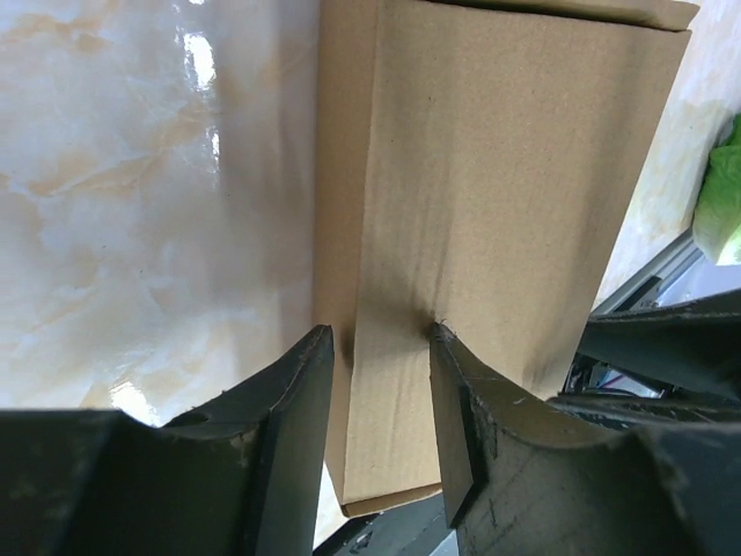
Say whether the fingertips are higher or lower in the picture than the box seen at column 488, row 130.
lower
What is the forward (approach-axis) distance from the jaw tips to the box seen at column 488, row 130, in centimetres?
2.6
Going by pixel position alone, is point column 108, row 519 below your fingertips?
yes
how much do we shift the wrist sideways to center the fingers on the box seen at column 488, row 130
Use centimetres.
right 2.8
